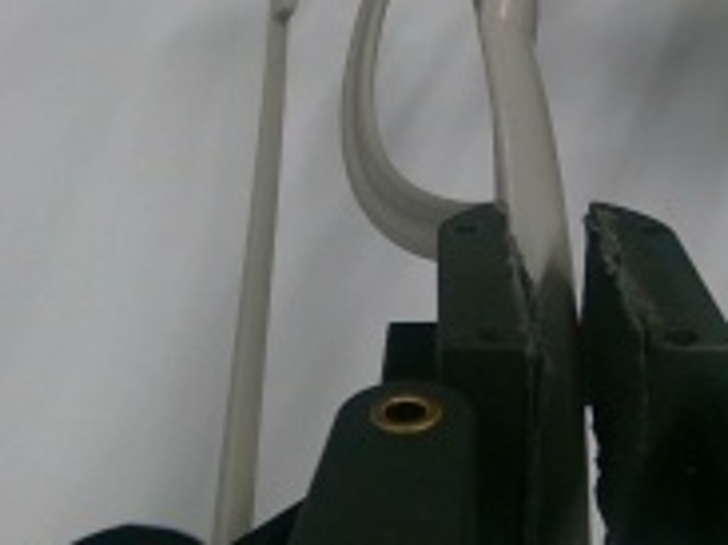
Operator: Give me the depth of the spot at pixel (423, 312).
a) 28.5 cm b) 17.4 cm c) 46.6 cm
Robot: a)
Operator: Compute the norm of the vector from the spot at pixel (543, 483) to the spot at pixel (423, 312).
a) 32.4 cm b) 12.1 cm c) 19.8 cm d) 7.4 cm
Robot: c)
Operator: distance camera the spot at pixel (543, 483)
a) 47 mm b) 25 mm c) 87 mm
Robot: c)
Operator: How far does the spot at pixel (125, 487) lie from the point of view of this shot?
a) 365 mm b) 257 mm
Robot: b)
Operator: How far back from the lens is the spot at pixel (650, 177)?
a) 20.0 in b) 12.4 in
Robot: b)
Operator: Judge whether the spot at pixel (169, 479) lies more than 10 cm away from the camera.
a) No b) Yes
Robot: b)
